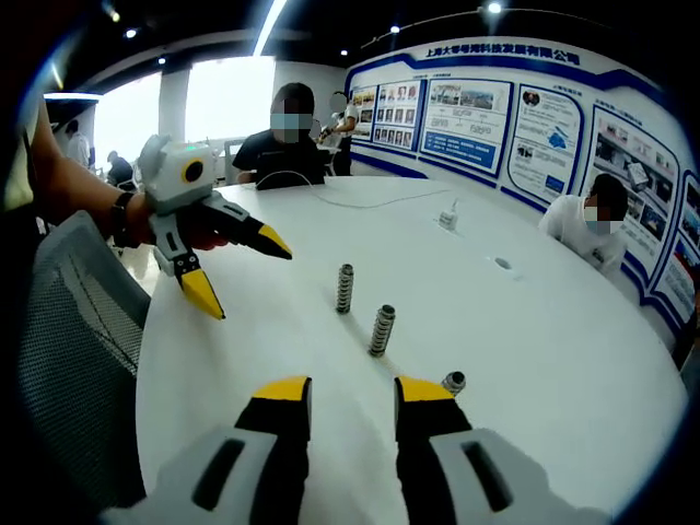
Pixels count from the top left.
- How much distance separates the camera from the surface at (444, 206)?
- Around 26.9 inches.
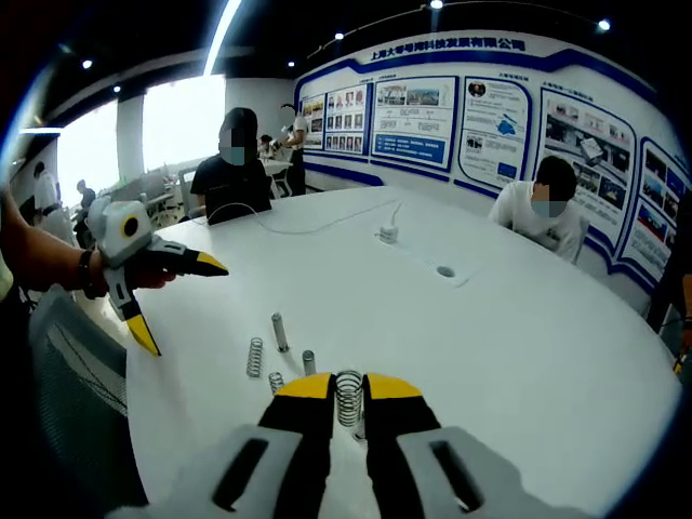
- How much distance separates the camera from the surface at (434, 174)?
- Around 87.2 inches.
